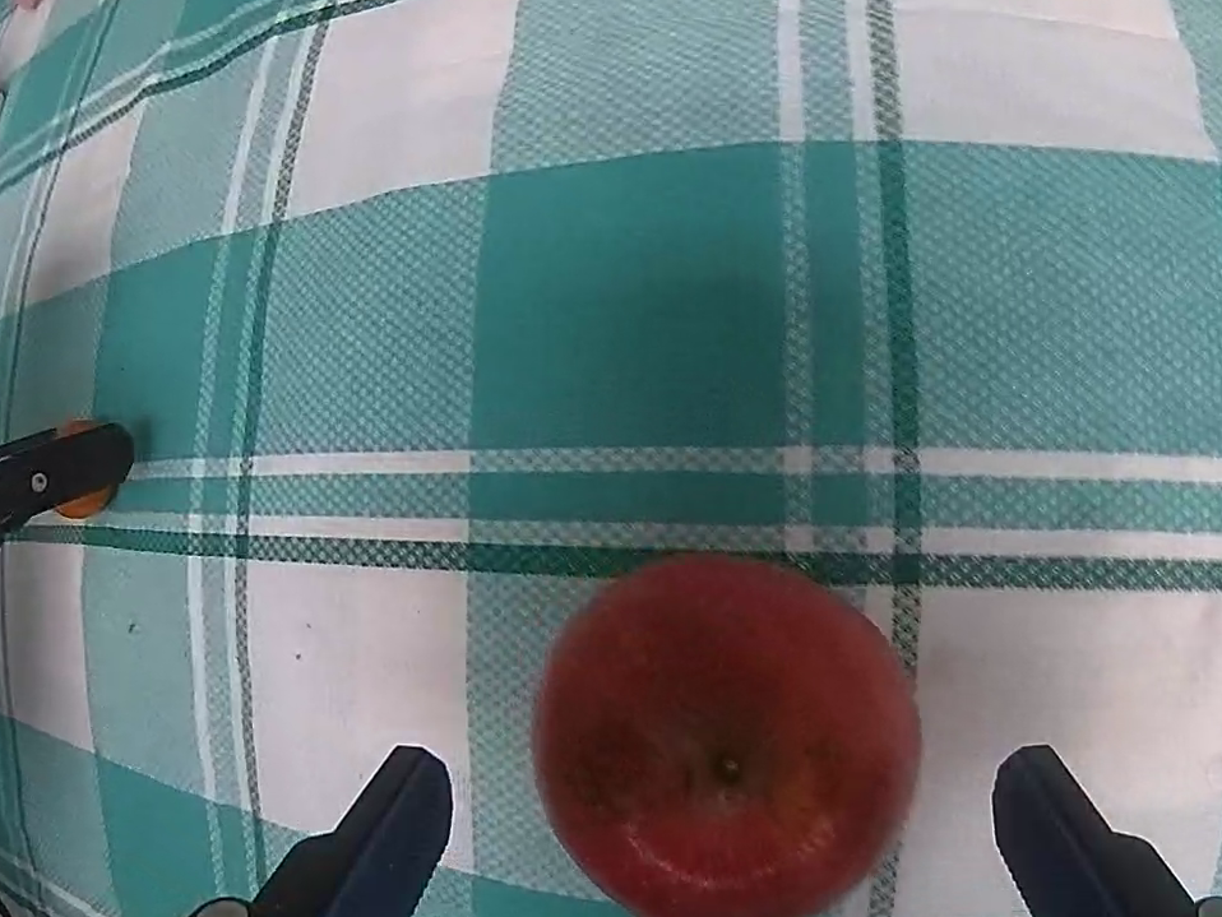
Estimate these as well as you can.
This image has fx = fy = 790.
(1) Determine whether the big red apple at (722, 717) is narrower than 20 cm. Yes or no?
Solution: yes
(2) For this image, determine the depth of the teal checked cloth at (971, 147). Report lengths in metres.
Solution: Measured from the camera, the teal checked cloth at (971, 147) is 0.156 m away.
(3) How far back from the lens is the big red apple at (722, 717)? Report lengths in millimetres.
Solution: The big red apple at (722, 717) is at a depth of 113 mm.
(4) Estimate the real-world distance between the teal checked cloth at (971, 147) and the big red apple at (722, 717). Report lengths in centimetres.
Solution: The big red apple at (722, 717) lies at a distance from the teal checked cloth at (971, 147) of about 13.6 cm.
